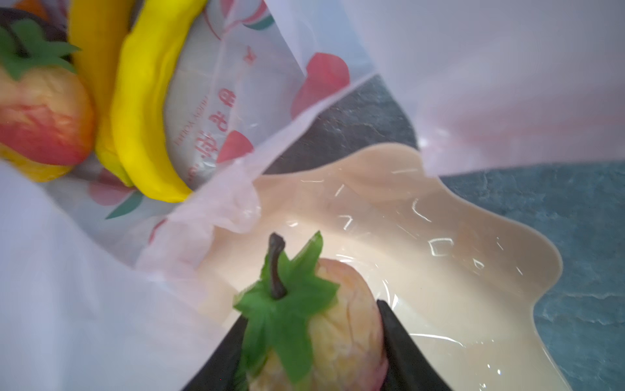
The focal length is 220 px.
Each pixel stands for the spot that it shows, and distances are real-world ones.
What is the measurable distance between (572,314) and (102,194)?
417 millimetres

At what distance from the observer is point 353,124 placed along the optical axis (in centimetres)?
18.4

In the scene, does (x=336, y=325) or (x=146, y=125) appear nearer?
(x=336, y=325)

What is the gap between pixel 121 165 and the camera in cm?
17.8

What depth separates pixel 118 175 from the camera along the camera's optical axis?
18.4 centimetres

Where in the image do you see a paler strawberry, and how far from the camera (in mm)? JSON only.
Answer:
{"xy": [324, 338], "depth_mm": 60}

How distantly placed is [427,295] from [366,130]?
0.134m

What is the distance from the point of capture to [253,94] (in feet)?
0.610

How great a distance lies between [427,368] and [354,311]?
2.3 centimetres

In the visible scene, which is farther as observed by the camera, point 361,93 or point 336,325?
point 361,93

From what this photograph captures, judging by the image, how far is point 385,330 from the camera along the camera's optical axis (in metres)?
0.073

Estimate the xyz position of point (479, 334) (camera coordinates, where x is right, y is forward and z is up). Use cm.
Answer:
(11.8, 15.8, -9.9)

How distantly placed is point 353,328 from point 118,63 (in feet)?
0.799

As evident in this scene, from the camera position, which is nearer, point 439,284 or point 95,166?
point 439,284

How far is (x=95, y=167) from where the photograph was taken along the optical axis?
20.2 centimetres

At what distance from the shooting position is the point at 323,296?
0.216 ft

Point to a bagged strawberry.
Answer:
(44, 118)

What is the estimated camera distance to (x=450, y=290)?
0.166m

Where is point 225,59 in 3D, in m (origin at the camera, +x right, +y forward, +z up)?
(-0.077, 0.186, 0.102)
